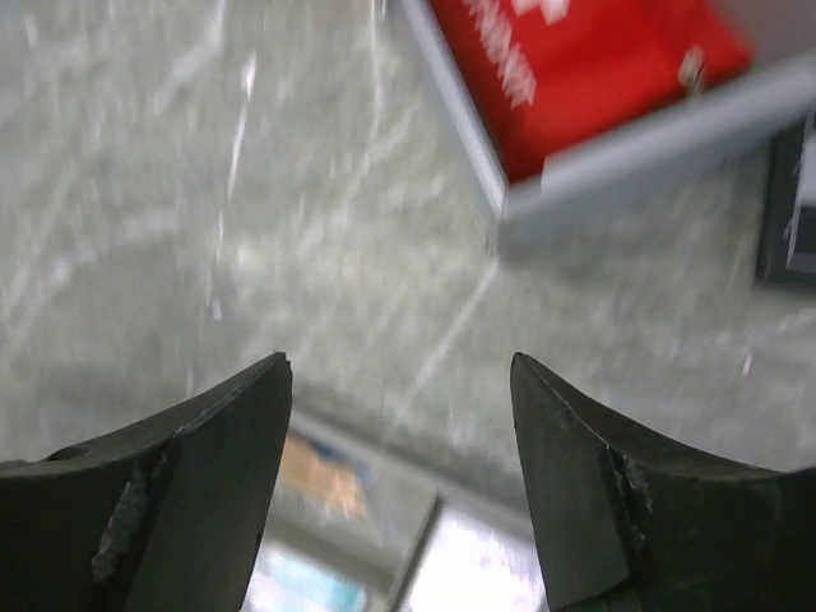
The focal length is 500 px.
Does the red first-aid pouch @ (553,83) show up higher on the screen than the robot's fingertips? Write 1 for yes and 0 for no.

1.

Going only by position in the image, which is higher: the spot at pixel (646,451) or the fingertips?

The fingertips are higher in the image.

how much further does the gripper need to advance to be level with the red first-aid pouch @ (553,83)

18.7 cm along the approach axis.

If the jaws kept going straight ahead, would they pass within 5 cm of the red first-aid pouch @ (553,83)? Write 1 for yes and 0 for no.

0

